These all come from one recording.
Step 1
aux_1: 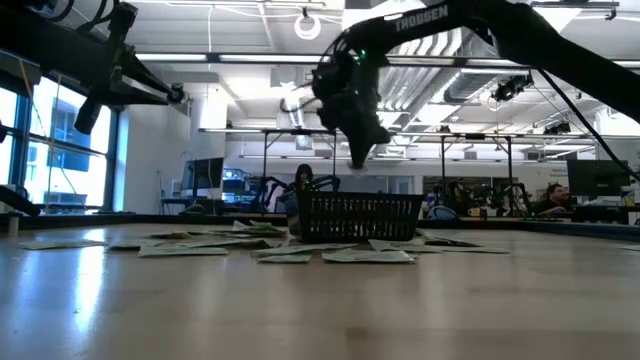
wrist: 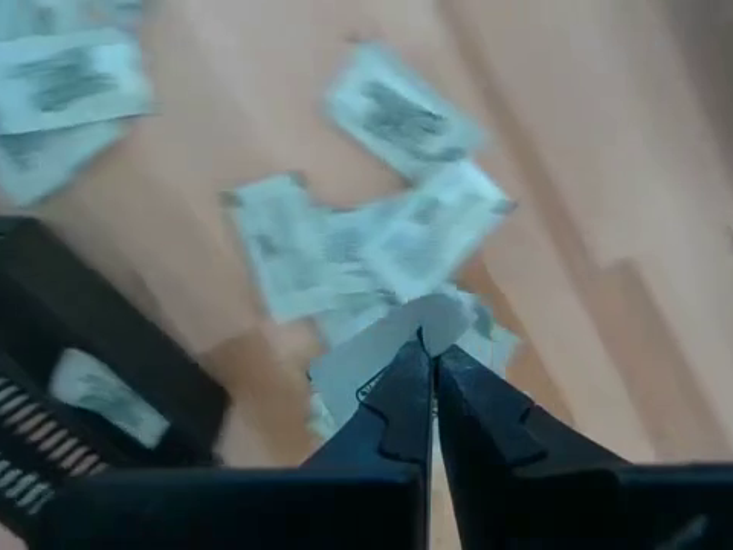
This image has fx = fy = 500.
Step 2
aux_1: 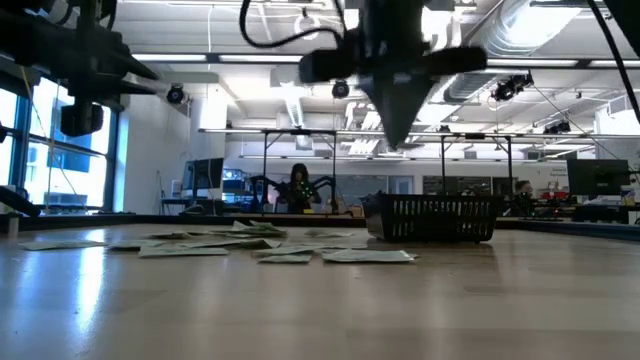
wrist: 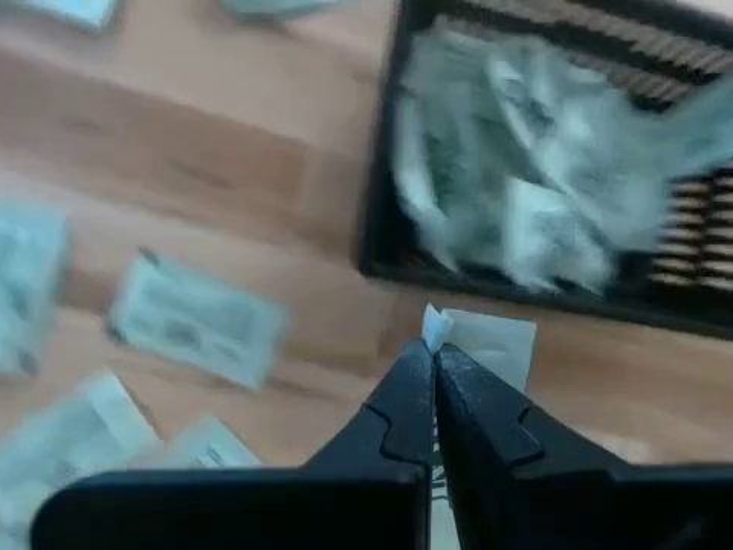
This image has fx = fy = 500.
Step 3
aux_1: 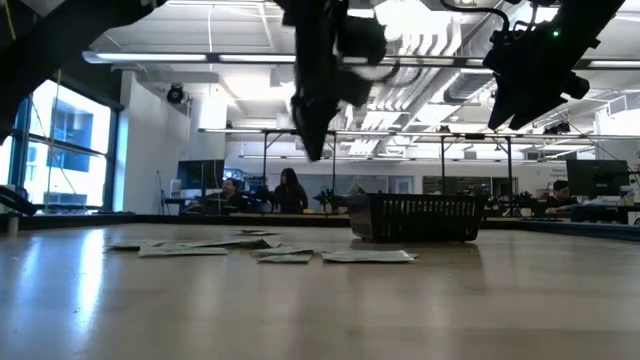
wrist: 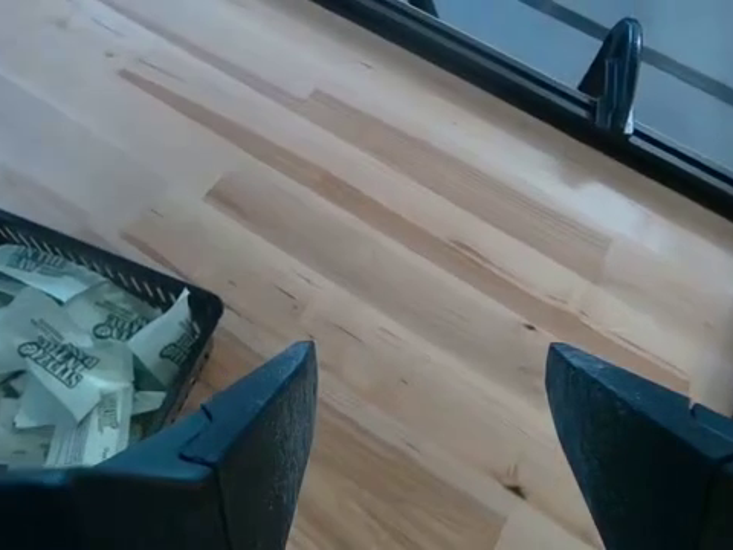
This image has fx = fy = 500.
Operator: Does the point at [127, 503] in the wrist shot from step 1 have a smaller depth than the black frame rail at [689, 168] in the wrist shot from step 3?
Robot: yes
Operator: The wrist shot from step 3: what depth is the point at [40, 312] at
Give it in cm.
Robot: 21.7
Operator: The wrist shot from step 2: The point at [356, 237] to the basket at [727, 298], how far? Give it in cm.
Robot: 15.3
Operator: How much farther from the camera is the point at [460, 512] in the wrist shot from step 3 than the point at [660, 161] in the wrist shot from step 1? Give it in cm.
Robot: 5.4
